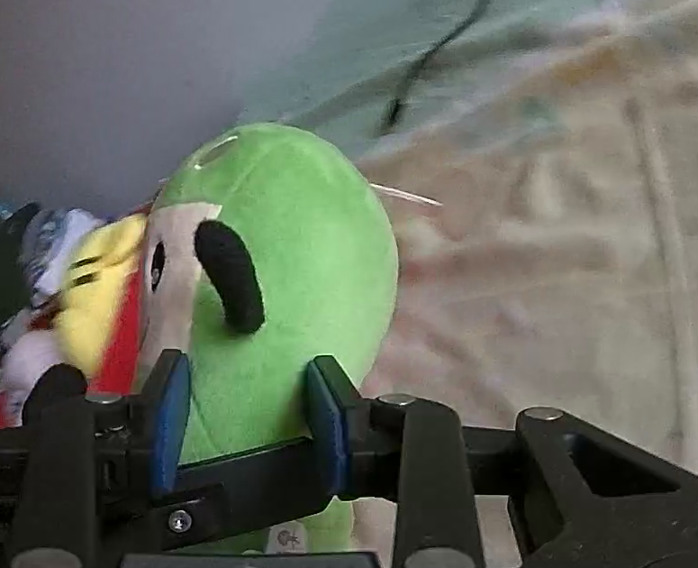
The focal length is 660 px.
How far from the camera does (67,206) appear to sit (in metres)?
1.142

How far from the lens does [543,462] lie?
82 mm

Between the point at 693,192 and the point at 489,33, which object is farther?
the point at 489,33

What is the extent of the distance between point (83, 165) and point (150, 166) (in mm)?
129

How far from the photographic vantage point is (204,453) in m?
0.133

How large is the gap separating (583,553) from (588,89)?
306 mm

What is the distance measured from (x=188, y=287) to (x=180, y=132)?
32.76 inches

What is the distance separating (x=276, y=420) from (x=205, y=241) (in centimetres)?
4.0

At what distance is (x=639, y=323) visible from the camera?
243 mm

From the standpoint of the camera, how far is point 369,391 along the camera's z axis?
358mm

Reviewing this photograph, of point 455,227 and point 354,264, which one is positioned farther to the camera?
point 455,227

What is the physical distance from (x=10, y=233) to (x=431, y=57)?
2.511 feet

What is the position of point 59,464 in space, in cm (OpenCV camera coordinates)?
(-3.4, 2.3, 7.4)

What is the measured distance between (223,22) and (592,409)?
65.8 cm

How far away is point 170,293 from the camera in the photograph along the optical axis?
147 millimetres

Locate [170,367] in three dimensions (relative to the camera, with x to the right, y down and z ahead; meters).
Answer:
(-0.034, 0.016, 0.126)

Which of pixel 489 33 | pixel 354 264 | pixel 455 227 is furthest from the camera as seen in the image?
pixel 489 33

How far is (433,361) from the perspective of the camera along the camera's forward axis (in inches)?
13.03

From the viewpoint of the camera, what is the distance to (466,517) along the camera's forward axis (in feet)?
0.228

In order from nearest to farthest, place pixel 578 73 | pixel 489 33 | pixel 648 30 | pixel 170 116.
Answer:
1. pixel 648 30
2. pixel 578 73
3. pixel 489 33
4. pixel 170 116

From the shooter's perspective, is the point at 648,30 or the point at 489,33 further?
the point at 489,33

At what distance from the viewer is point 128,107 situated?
89.6 centimetres

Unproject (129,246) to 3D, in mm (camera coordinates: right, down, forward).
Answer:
(-117, -19, 348)
